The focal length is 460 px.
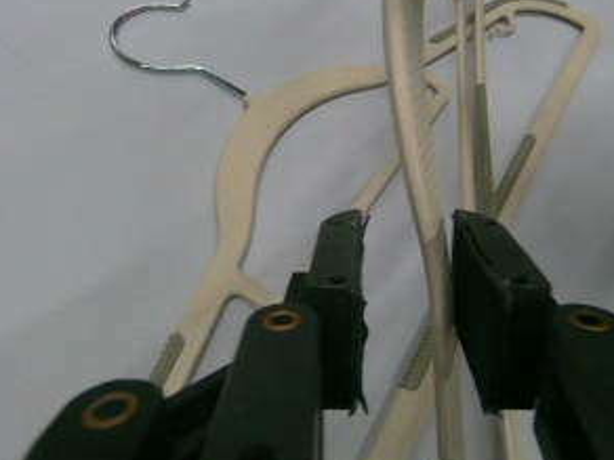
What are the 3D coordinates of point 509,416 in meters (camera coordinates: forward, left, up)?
(0.155, -0.072, -0.066)

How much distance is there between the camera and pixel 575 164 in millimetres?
222

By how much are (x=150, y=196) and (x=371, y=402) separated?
4.45 inches

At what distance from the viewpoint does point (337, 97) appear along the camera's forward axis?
22.3 cm

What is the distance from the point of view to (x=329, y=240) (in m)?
0.09

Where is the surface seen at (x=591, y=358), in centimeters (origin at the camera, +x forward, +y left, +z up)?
(6.0, -4.0, -1.8)

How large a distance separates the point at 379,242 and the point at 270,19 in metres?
0.14

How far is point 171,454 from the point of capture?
0.06 meters

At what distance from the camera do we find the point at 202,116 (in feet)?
0.68

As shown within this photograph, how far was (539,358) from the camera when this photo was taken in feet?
0.24

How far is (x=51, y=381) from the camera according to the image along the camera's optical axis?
149 millimetres

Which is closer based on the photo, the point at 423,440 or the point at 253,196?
the point at 423,440

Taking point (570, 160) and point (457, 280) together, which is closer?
point (457, 280)

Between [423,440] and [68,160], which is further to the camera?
[68,160]

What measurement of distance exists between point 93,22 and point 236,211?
4.90 inches

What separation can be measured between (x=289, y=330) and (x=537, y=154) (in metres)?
0.20

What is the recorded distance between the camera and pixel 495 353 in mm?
76

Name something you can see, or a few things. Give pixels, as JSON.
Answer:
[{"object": "flat hanger", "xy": [261, 150]}]
